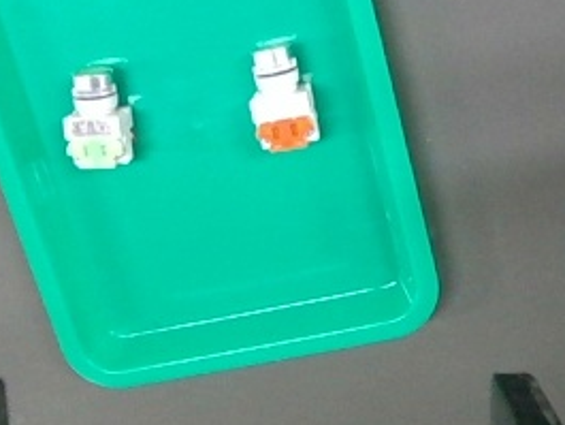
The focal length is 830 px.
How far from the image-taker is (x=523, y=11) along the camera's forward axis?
498 mm

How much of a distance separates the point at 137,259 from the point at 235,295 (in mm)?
74

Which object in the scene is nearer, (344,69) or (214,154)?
(344,69)

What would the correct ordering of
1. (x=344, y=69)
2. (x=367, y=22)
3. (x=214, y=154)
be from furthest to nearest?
(x=214, y=154) → (x=344, y=69) → (x=367, y=22)

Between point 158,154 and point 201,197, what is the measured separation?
41mm

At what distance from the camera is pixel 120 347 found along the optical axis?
0.61 meters

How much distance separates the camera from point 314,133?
51.3 cm

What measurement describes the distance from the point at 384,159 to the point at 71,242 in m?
0.23

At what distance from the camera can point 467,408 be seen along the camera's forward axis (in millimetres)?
606

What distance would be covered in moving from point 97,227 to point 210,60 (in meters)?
0.15

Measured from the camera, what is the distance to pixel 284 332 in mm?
581

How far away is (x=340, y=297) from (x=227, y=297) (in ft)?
0.26

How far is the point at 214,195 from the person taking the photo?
1.862ft

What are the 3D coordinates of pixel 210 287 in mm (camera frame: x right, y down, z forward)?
(-51, 51, 594)

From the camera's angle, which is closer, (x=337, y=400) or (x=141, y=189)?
(x=141, y=189)

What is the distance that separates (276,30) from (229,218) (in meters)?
0.14

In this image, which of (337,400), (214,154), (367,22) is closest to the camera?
(367,22)

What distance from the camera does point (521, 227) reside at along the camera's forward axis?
0.55 meters

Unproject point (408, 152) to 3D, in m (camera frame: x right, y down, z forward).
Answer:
(0.082, -0.040, 0.539)

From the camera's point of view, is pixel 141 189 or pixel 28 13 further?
pixel 141 189

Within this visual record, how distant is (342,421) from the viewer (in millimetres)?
622

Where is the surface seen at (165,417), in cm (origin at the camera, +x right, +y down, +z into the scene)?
(-8.7, 15.1, 63.9)

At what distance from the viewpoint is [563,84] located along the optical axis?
1.677ft
